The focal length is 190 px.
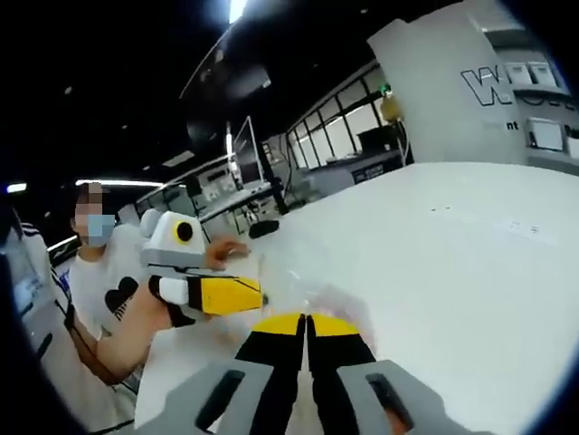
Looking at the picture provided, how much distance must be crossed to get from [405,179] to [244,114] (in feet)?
2.104

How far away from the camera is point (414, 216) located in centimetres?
34.2

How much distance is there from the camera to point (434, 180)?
0.509m

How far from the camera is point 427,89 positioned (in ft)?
4.603

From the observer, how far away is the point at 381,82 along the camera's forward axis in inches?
97.89

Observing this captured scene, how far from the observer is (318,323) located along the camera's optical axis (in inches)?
3.61

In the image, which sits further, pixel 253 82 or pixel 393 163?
pixel 393 163

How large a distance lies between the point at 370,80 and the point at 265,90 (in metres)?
3.499

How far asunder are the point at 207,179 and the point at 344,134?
3970 millimetres

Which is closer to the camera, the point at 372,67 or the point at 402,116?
the point at 402,116

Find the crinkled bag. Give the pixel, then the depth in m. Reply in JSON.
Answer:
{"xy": [312, 294], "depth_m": 0.243}

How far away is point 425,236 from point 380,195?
1.024 ft

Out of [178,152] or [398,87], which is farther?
[178,152]

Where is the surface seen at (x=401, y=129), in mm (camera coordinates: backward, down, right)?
(-2044, -1259, 1350)

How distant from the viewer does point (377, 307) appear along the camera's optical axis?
0.182 meters

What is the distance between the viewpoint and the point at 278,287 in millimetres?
284

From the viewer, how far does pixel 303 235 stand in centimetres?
46.2

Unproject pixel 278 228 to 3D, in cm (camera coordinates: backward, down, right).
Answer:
(-57.1, 1.5, -6.5)
